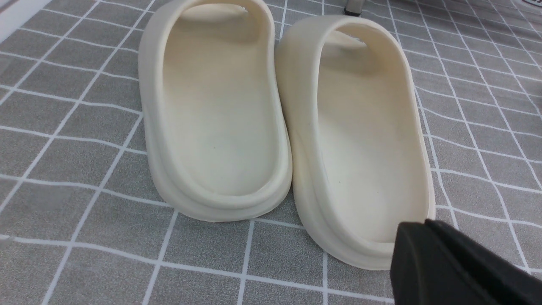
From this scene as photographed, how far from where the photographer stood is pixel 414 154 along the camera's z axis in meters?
0.269

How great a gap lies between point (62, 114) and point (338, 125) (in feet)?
0.661

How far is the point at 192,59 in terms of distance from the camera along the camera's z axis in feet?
1.034

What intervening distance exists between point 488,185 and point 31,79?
1.199ft

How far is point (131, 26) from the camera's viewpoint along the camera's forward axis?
0.371m

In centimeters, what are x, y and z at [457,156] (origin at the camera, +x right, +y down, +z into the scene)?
(15.6, -0.1, 32.7)

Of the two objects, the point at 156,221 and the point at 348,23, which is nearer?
the point at 156,221

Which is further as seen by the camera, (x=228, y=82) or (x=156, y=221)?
(x=228, y=82)

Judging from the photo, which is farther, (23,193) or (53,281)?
(23,193)

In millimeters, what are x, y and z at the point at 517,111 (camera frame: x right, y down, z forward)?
(255, -48, 401)

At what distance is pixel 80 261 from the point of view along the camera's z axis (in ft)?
0.668

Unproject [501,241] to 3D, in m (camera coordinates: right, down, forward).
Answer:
(0.161, 0.060, 0.271)

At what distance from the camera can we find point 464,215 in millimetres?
280

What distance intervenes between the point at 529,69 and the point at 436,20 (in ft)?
0.440

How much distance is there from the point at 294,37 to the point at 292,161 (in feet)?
0.378

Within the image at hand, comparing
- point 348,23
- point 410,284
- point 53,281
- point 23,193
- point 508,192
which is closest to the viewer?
point 410,284

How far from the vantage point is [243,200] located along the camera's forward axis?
0.710 feet

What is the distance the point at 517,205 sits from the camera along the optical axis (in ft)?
0.980

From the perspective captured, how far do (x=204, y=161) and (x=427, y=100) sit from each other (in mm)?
246

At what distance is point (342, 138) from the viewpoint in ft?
0.942

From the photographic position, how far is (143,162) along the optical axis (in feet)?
0.845

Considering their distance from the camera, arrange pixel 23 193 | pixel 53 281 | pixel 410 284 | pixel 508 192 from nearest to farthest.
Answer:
pixel 410 284 < pixel 53 281 < pixel 23 193 < pixel 508 192

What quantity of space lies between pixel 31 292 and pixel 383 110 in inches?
10.31
